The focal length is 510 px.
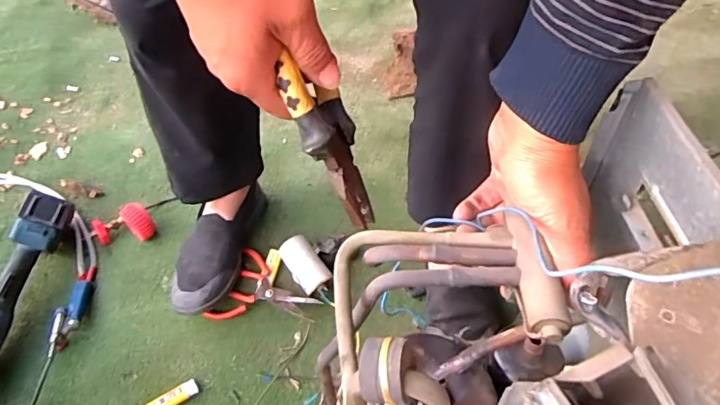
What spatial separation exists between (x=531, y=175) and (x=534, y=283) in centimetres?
7.2

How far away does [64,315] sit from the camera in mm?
793

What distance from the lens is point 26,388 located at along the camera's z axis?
71.4 centimetres

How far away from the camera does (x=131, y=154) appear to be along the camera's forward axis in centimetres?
106.6

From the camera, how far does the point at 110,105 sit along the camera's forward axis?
1186mm

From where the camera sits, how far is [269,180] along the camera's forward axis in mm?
1011

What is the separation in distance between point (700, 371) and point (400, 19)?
126.8 cm

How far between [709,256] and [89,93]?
1299mm

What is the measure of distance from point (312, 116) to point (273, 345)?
0.554 m

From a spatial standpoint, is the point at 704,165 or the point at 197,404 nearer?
the point at 704,165

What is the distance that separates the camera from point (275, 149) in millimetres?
1079

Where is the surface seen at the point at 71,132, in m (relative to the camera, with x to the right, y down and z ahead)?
(-0.661, -0.160, 1.112)

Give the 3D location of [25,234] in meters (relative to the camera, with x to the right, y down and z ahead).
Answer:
(-0.557, 0.053, 0.818)

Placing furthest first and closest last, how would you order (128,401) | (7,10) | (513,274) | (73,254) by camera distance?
(7,10) > (73,254) > (128,401) > (513,274)

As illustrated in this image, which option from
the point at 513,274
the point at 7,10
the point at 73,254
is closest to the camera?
the point at 513,274

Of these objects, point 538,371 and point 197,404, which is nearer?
point 538,371

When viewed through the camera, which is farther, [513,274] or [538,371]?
[538,371]

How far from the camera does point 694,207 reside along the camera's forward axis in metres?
0.320

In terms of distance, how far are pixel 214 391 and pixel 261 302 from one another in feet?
0.486

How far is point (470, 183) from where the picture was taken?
2.018ft

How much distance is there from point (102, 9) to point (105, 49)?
214 mm

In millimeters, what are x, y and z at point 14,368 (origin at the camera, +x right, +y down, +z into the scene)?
(-525, 250, 762)

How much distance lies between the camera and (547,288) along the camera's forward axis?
13.50 inches
